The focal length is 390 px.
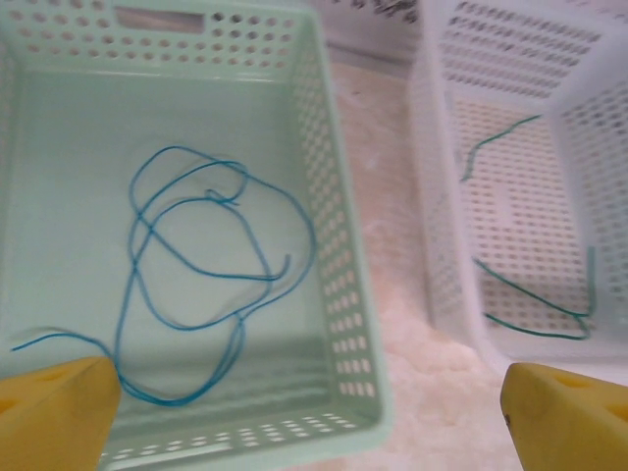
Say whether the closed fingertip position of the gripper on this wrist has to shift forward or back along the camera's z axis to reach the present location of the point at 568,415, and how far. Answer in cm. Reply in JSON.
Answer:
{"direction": "back", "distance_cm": 2.1}

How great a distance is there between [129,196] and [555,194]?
43.3 cm

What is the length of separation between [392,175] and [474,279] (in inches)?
6.48

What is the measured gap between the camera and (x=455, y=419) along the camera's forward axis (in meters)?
0.32

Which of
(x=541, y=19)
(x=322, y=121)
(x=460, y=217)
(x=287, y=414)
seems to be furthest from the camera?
(x=541, y=19)

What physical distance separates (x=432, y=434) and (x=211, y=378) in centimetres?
18.2

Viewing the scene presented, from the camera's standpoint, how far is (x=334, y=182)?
0.945ft

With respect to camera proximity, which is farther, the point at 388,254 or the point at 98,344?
the point at 388,254

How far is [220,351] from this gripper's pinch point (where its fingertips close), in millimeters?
214

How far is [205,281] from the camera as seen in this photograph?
305mm

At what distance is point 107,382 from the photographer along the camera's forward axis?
91 mm

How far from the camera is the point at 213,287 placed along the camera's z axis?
0.30 m

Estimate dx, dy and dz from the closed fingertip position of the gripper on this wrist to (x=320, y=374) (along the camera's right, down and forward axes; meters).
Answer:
(0.009, 0.072, 0.208)

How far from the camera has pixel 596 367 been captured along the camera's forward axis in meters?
0.25

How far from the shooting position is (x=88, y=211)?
11.89 inches

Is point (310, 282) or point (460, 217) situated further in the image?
point (310, 282)

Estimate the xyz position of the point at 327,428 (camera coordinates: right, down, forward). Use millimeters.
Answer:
(12, 116, 236)

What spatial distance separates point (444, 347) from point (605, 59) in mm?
354

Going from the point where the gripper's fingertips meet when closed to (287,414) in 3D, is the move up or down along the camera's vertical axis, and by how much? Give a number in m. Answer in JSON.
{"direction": "down", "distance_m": 0.095}

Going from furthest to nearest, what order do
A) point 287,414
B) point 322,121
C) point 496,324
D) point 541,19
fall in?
point 541,19 > point 496,324 > point 322,121 > point 287,414

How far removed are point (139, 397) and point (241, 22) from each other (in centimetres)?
30.3

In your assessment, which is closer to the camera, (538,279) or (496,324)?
(496,324)

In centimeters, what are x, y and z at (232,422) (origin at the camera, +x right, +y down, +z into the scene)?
(-5.4, 13.2, 27.6)

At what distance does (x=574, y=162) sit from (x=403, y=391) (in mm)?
326

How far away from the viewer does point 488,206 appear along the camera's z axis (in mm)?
392

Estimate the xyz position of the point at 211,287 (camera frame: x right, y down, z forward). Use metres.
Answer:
(-0.076, 0.039, 0.305)

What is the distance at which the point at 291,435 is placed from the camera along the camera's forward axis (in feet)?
0.75
